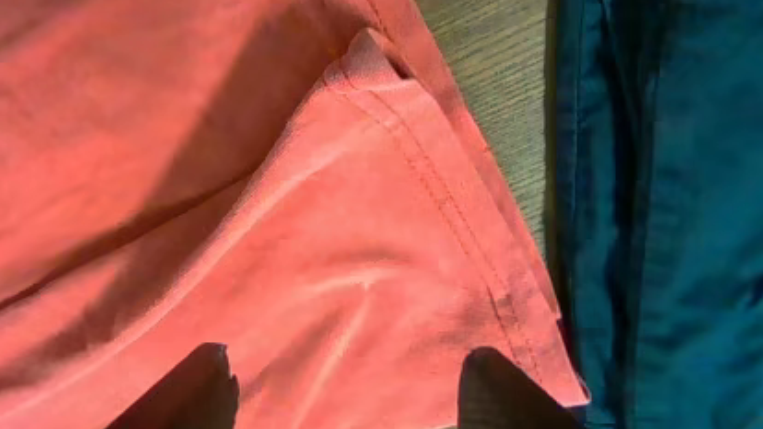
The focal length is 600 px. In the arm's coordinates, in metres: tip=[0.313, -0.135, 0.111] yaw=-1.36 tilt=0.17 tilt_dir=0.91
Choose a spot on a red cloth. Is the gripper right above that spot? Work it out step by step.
Red cloth: pixel (115, 164)
Where the gripper would land: (385, 157)
Error right in the picture: about -0.102 m
Error up in the picture: about -0.008 m
Picture right, in the arm's axes = (cos(yaw), sin(yaw)) = (cos(-1.36), sin(-1.36)) = (0.209, -0.978)
Picture up, in the arm's axes = (-sin(yaw), cos(yaw)) = (0.978, 0.209)
Move = error right * picture right + error up * picture up = -0.102 * (0.209, -0.978) + (-0.008) * (0.978, 0.209) = (-0.029, 0.098) m
Goal = tip + move = (0.313, -0.135) + (-0.029, 0.098) = (0.284, -0.037) m
Length of the move = sqrt((-0.029)^2 + 0.098^2) = 0.102 m
Lined up (within 0.02 m)? 0.102 >= 0.02, so no
